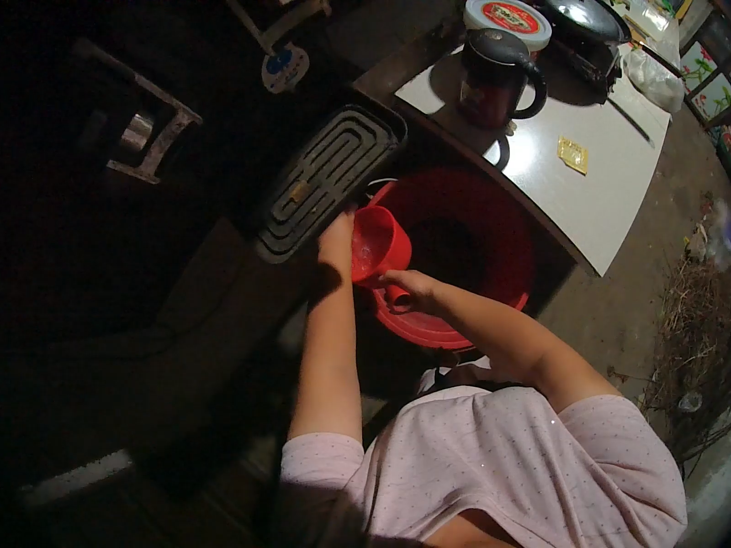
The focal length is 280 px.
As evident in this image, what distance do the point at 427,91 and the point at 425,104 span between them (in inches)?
1.73

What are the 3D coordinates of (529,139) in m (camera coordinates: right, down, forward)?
(0.782, -0.649, 1.069)

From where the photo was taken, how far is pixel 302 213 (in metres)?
0.241

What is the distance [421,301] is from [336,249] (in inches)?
6.13

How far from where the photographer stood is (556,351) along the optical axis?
0.247m

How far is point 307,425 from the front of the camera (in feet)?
0.846

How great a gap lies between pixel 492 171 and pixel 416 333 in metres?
0.478

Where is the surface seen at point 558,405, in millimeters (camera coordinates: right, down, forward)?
(185, 131, 203)

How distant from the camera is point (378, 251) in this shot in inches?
25.37

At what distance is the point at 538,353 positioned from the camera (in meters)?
0.262

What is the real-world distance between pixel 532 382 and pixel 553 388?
4.2 cm

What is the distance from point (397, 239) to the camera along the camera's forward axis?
561 mm

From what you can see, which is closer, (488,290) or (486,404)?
(486,404)

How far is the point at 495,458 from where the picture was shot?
0.181m

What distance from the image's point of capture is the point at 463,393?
328 millimetres

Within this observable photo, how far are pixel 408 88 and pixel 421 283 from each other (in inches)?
21.78

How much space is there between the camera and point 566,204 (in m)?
0.541

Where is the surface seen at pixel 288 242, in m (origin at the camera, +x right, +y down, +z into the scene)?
(-0.069, -0.028, 0.242)

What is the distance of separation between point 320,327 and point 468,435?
20.5 centimetres
